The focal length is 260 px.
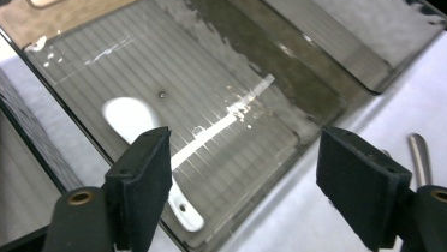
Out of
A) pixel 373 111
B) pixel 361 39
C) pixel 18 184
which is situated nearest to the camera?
pixel 18 184

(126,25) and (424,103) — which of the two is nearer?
(126,25)

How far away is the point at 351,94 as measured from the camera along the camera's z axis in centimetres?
21.5

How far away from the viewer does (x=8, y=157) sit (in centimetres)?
21.3

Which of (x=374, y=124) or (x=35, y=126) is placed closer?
(x=35, y=126)

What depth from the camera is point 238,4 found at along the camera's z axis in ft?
0.80

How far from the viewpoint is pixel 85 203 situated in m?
0.06

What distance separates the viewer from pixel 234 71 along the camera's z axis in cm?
28.2

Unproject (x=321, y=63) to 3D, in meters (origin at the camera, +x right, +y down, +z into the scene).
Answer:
(0.081, -0.052, 0.215)

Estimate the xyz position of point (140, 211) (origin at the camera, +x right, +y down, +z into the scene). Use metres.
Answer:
(-0.023, 0.024, 0.072)

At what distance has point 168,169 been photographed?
99 mm

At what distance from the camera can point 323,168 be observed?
0.315 ft

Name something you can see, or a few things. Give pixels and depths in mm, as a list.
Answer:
- white spoon [127,117]: 232 mm
- metal handle [419,156]: 274 mm

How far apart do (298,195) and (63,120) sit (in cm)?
22.4

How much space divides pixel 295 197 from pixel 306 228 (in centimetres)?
2.8

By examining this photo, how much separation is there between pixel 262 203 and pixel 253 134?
0.07 m

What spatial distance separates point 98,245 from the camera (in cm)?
5.1

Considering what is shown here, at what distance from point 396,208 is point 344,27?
33.4cm
